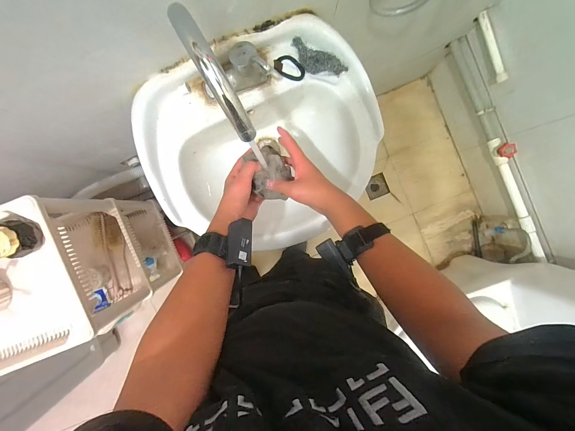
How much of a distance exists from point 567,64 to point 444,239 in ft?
2.42

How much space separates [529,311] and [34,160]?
1.41m

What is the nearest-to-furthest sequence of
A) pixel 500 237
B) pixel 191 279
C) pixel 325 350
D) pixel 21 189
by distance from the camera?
pixel 325 350
pixel 191 279
pixel 21 189
pixel 500 237

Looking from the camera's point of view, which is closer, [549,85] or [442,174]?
[549,85]

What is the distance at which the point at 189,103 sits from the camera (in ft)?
1.73

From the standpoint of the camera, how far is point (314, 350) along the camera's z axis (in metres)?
0.26

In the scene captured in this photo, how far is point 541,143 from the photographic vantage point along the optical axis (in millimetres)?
935

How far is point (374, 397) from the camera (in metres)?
0.19

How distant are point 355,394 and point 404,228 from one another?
1.19 metres

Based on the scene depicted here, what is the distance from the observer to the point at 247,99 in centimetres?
53.1

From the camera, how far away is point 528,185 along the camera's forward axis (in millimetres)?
1006

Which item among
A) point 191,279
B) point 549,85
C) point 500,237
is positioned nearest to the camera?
point 191,279

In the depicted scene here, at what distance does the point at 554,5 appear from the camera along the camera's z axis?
72.7cm

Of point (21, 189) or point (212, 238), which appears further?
point (21, 189)

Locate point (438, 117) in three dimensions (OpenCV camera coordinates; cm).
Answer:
(68.2, -44.2, 122.2)

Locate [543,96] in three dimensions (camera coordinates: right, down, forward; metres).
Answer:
(0.831, -0.387, 0.878)

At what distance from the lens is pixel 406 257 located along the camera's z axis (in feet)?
1.14

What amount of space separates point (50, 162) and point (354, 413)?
824 millimetres

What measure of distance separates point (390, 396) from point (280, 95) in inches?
20.16

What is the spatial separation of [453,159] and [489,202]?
239 mm

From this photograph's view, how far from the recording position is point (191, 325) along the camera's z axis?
0.30 meters

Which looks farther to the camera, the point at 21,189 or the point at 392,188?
the point at 392,188

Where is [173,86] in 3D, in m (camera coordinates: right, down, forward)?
(-0.215, -0.244, 0.511)
